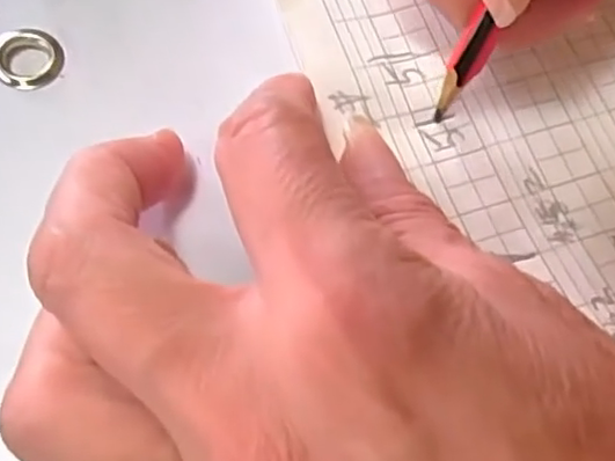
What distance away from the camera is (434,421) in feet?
0.283

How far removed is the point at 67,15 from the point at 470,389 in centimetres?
13.6

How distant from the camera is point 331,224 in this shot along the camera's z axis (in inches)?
3.87

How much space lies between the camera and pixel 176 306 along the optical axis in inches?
4.15

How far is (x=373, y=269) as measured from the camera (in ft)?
0.303

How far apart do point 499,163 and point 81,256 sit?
9.8 centimetres

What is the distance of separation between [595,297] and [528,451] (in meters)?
0.074

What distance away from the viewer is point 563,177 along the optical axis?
0.164 metres

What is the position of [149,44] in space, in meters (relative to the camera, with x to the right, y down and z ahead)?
(-0.038, -0.045, 0.173)

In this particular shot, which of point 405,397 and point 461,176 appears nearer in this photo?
point 405,397

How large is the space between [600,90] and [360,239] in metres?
0.106

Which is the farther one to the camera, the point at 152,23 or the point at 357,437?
the point at 152,23

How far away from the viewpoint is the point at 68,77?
0.166m

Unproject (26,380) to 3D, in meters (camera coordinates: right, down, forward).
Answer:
(-0.044, 0.023, 0.112)

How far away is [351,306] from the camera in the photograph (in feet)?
0.291

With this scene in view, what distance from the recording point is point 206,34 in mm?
174

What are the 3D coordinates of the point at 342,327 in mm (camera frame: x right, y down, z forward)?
(4, 12, 87)

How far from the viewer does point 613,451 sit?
87 mm

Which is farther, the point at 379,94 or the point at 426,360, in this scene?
the point at 379,94

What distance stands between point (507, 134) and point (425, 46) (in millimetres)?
30

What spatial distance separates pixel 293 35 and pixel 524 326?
0.101 meters
